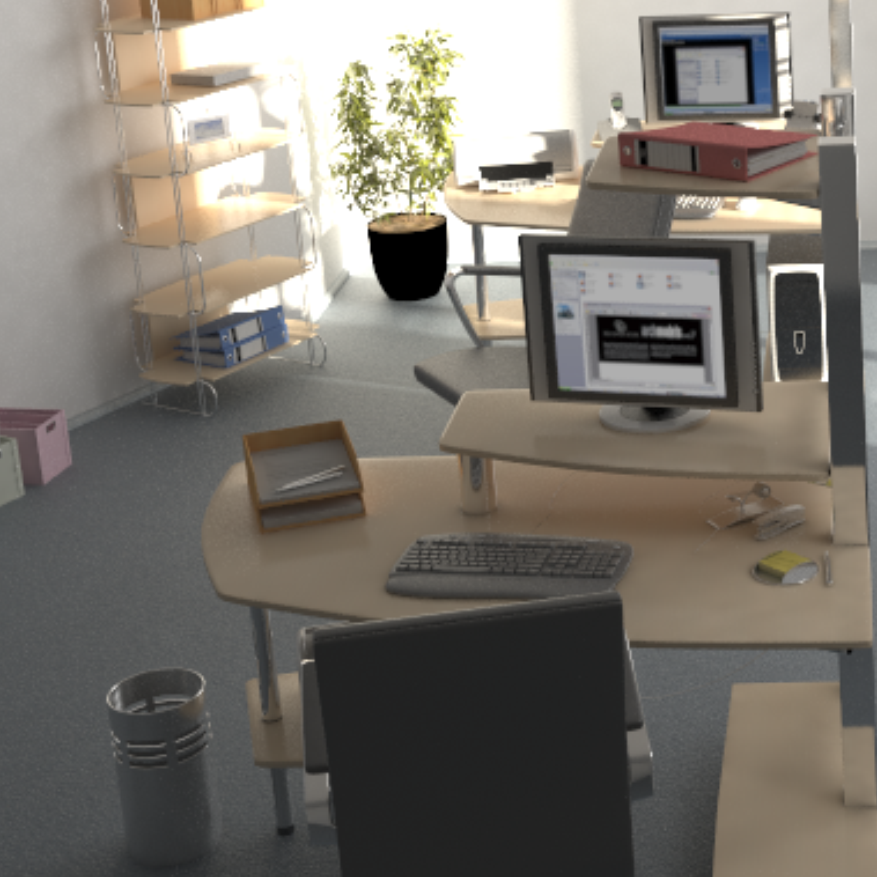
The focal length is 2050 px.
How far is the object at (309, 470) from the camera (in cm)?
451.3
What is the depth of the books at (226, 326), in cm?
746.2
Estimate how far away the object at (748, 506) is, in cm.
430.9
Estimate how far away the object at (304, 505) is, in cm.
452.7
